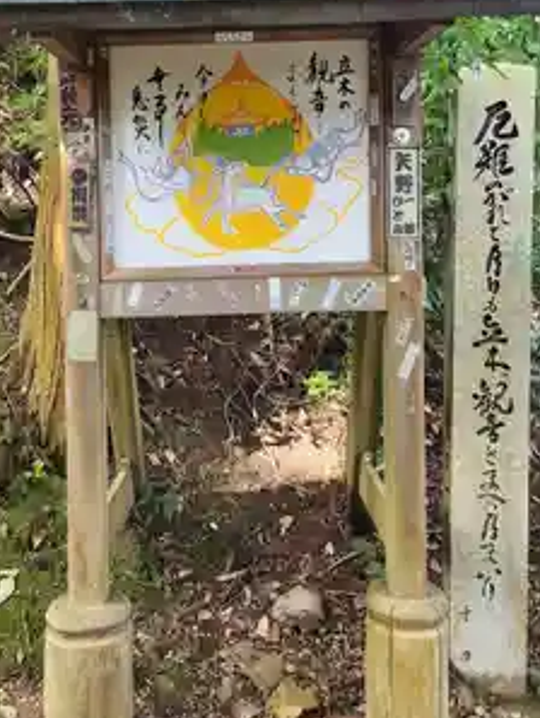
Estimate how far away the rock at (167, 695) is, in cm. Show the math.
Opposite edges: (167, 674), (168, 711)
Actual size ≈ 15.9 cm
Size in pixels = sqrt((168 - 167)^2 + (711 - 674)^2) = 37 px
Focal length ≈ 860 px
Depth = focal length * actual size / size in pixels = 860 * 15.9 / 37 = 369.6 cm
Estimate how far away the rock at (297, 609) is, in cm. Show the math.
Opposite edges: (270, 611), (324, 611)
Actual size ≈ 25.2 cm
Size in pixels = 324 - 270 = 54 px
Depth = focal length * actual size / size in pixels = 860 * 25.2 / 54 = 401.3 cm
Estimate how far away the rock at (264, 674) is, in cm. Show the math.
Opposite edges: (244, 648), (279, 683)
Actual size ≈ 21.6 cm
Size in pixels = sqrt((279 - 244)^2 + (683 - 648)^2) = 49 px
Depth = focal length * actual size / size in pixels = 860 * 21.6 / 49 = 379.1 cm
